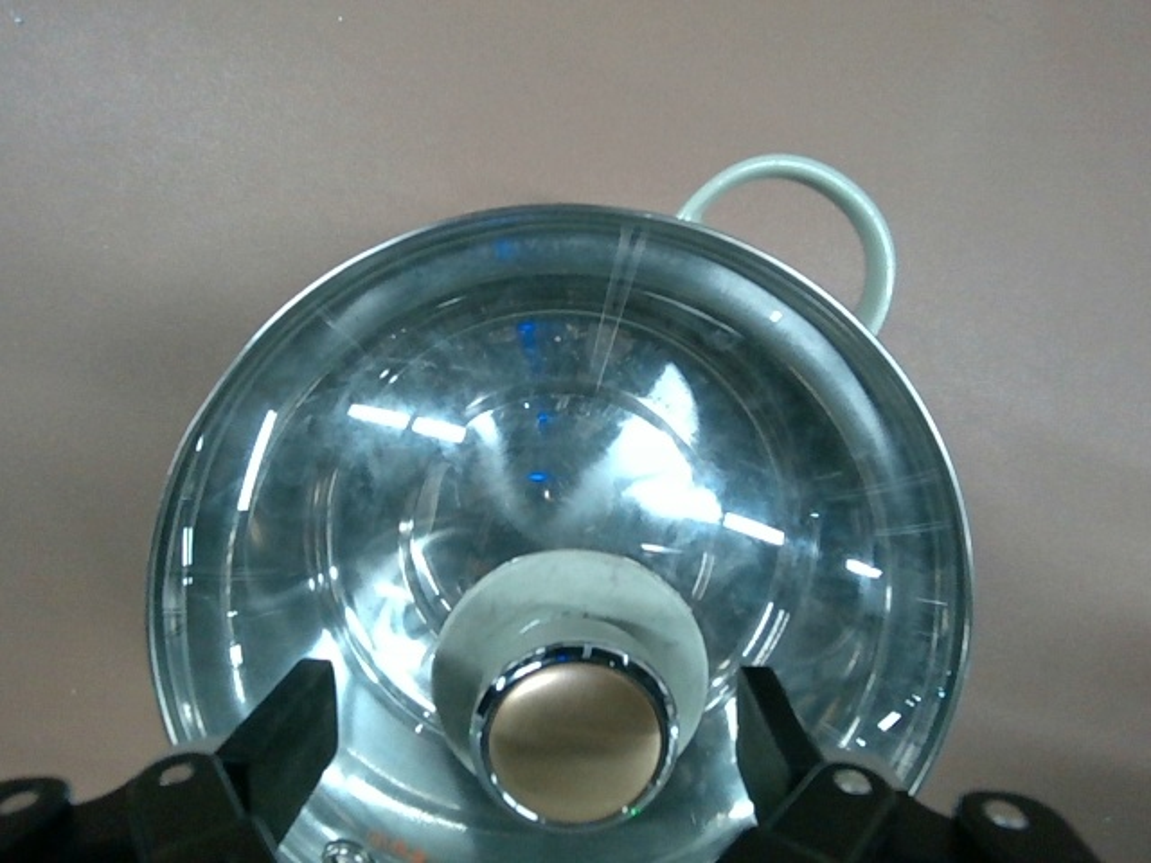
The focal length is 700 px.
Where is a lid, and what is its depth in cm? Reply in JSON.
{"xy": [509, 385], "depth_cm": 26.8}
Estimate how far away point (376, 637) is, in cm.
26.8
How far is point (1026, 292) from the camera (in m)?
0.333
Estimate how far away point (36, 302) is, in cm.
30.9
